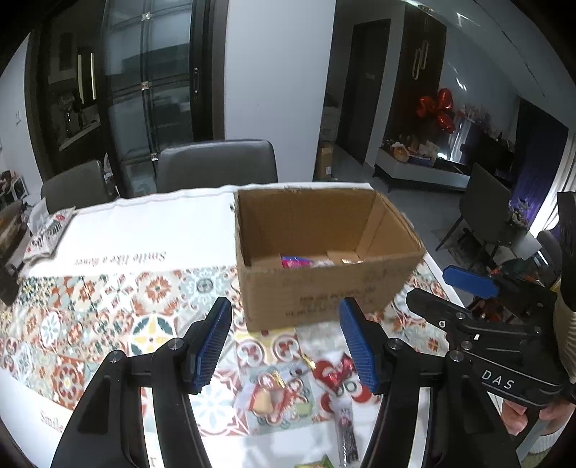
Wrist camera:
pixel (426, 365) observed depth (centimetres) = 6.4
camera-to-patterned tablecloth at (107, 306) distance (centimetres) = 29.4
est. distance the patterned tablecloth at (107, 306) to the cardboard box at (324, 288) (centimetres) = 37.5
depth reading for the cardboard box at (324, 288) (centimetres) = 23.9
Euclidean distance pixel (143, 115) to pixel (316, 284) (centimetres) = 147.3
